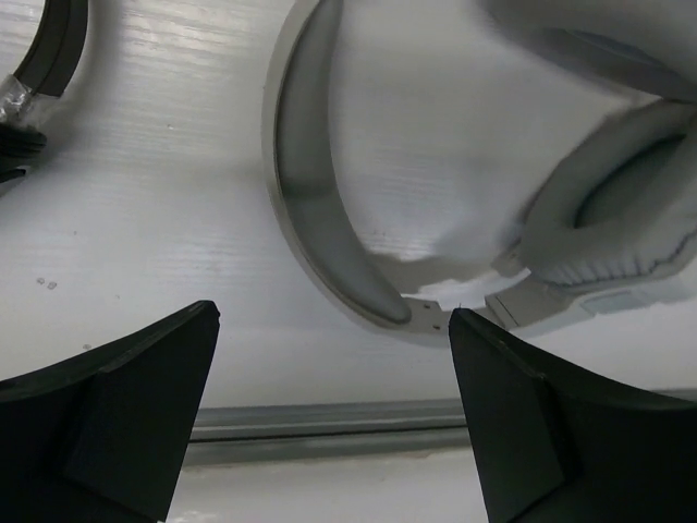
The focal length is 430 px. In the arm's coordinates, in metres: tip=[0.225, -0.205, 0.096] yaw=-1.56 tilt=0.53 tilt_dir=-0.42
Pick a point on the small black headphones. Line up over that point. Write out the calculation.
Small black headphones: at (29, 92)
Going straight down, the gripper lands at: (310, 259)
Error right in the picture ≈ -0.094 m
Error up in the picture ≈ 0.071 m
Picture right, in the arm's axes = (cos(yaw), sin(yaw)) = (cos(-1.56), sin(-1.56)) = (0.011, -1.000)
Picture up, in the arm's axes = (-sin(yaw), cos(yaw)) = (1.000, 0.011)
Move = error right × picture right + error up × picture up = -0.094 × (0.011, -1.000) + 0.071 × (1.000, 0.011) = (0.070, 0.095) m
New position = tip + move = (0.225, -0.205) + (0.070, 0.095) = (0.295, -0.110) m
Distance to move = √(0.070² + 0.095²) = 0.118 m
Lined up already (within 0.02 m)? 0.118 ≥ 0.02, so no
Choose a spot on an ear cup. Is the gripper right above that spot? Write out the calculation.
Ear cup: at (606, 229)
Going straight down, the gripper lands at: (310, 259)
Error right in the picture ≈ 0.120 m
Error up in the picture ≈ 0.018 m
Picture right, in the arm's axes = (cos(yaw), sin(yaw)) = (cos(-1.56), sin(-1.56)) = (0.011, -1.000)
Picture up, in the arm's axes = (-sin(yaw), cos(yaw)) = (1.000, 0.011)
Move = error right × picture right + error up × picture up = 0.120 × (0.011, -1.000) + 0.018 × (1.000, 0.011) = (0.019, -0.120) m
New position = tip + move = (0.225, -0.205) + (0.019, -0.120) = (0.244, -0.325) m
Distance to move = √(0.019² + (-0.120)²) = 0.121 m
Lined up (within 0.02 m)? 0.121 ≥ 0.02, so no
